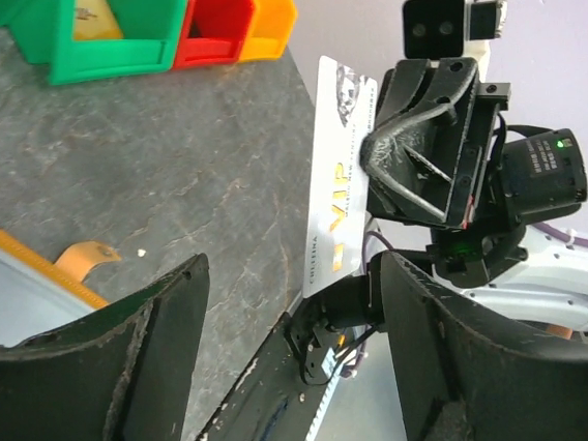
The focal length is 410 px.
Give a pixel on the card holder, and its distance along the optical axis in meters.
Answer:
[8,289], 0.238 meters

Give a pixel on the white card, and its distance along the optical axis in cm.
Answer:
(340, 175), 15.9 cm

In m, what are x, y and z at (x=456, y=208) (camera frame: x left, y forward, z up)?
(-0.090, 0.224, 0.007)

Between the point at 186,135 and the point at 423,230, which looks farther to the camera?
the point at 423,230

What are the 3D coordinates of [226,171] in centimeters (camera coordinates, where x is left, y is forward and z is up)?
(7.5, 45.2, 5.5)

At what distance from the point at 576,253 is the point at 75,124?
44.8 centimetres

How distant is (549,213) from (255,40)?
0.372 meters

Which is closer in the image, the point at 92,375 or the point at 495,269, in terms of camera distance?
the point at 92,375

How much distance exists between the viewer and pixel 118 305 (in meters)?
0.097

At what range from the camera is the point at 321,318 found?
1.671ft

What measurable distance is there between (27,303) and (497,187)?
12.54 inches

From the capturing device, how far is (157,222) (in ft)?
1.157

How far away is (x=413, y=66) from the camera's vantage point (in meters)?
0.247

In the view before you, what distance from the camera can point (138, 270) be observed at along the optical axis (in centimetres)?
32.4

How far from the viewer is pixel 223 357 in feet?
1.233

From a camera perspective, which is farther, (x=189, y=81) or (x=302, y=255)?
(x=302, y=255)

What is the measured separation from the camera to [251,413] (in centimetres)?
38.5

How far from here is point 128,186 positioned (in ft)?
1.105

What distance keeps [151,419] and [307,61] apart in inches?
27.24
